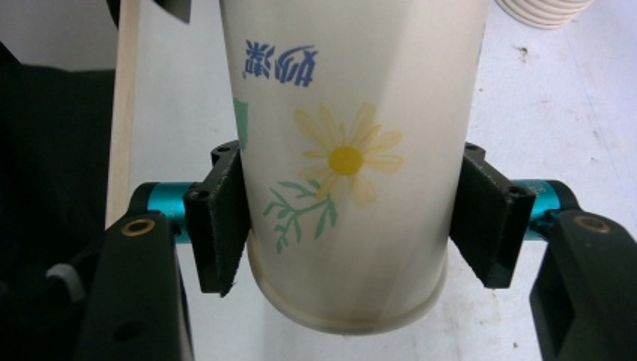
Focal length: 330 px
Tell me the distance between the camera and the paper cup at pixel (346, 151). In mm, please. A rough figure will do. Spell it out. seventy millimetres
what depth is the spot at pixel (60, 251) at
In mm, please. A rough figure will do. Spell it out. two hundred sixty-one millimetres
distance camera the spot at pixel (302, 54)
In mm, please. A rough figure will do. Spell it out. sixty-three millimetres
Give me the range from the camera to the spot at pixel (392, 276). In mm, please. A rough figure will do. Spell it out. eighty-five millimetres
Compute the depth of the spot at pixel (51, 158) in camera coordinates. In mm, please. A rough figure will do. Spell it out. two hundred seventy millimetres
